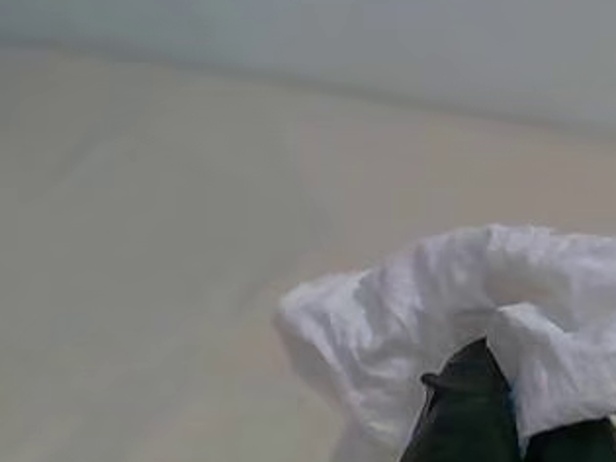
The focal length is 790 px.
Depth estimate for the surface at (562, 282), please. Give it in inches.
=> The estimated depth of the surface at (562, 282) from the camera is 3 in.
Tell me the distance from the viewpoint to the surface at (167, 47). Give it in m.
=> From the lens, the surface at (167, 47) is about 0.91 m away.
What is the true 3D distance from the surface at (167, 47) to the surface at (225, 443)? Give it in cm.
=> Taking depth into account, the surface at (167, 47) and the surface at (225, 443) are 62 cm apart.
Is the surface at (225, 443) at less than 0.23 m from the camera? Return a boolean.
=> false
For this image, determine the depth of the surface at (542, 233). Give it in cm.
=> The z-distance from the camera to the surface at (542, 233) is 10 cm.
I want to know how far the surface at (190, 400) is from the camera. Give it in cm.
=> The camera sees the surface at (190, 400) at a depth of 41 cm.
